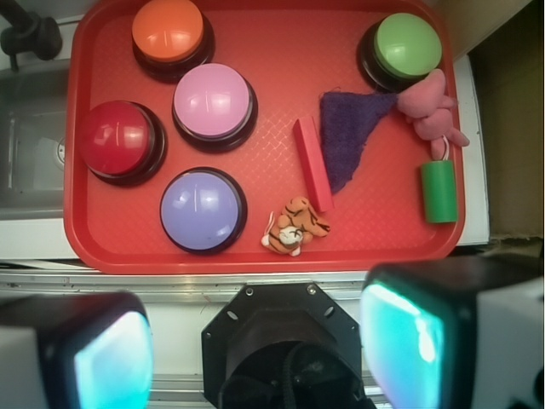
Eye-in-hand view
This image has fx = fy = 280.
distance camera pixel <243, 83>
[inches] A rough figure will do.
10
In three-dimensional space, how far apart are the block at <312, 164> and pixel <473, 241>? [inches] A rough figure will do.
8
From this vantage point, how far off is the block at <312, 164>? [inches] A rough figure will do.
10
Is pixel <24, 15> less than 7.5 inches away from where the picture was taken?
No
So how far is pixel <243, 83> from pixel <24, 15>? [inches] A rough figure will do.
10
